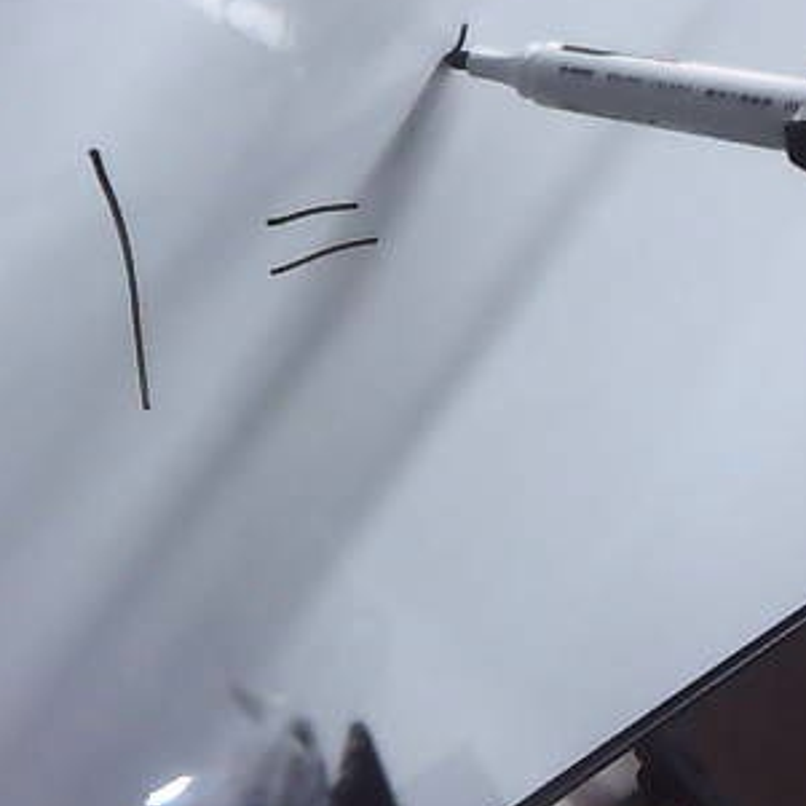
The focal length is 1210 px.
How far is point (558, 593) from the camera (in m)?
0.446
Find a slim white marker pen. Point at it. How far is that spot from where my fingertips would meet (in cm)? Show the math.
Where the fingertips would meet: at (321, 771), depth ~ 9.5 cm
Slim white marker pen: at (735, 105), depth ~ 25.4 cm
Ahead = object depth - fingertip depth = 25.4 - 9.5 = 15.9 cm
Right of the fingertips ~ 7.1 cm
Down from the fingertips ~ -7.5 cm
Straight-line distance = sqrt(ahead**2 + right**2 + down**2) = sqrt(15.9**2 + 7.1**2 + (-7.5)**2) = 19.0 cm
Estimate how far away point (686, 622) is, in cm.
51.7
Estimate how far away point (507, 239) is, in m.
0.344
